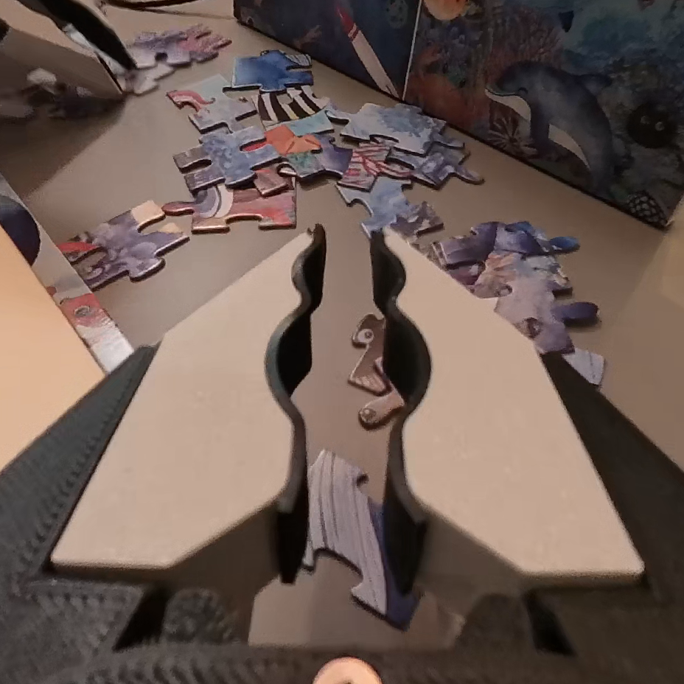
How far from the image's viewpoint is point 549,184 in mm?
275

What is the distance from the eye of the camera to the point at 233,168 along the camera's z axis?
28.3 centimetres

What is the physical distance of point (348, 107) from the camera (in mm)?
320

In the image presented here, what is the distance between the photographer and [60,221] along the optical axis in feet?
0.885

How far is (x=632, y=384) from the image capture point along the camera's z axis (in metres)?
0.211

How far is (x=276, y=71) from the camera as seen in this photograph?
34.0 centimetres

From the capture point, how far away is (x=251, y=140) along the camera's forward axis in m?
0.297
